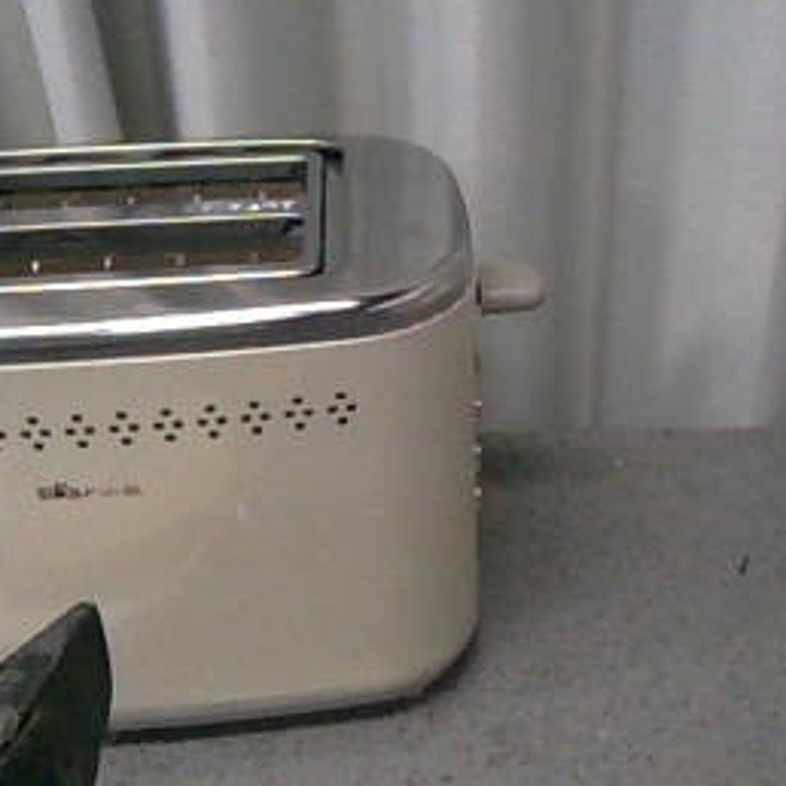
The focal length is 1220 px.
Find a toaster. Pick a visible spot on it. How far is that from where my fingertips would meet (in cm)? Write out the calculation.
Where the fingertips would meet: at (579, 637), depth ≈ 10.0 cm
Toaster: at (153, 382), depth ≈ 36.3 cm
Ahead = object depth - fingertip depth = 36.3 - 10.0 = 26.3 cm
Right of the fingertips ≈ -10.7 cm
Down from the fingertips ≈ -1.7 cm
Total distance = sqrt(ahead^2 + right^2 + down^2) = sqrt(26.3^2 + (-10.7)^2 + (-1.7)^2) = 28.4 cm
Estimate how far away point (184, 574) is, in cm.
40.2
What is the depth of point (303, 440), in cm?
38.0
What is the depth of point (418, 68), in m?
0.56
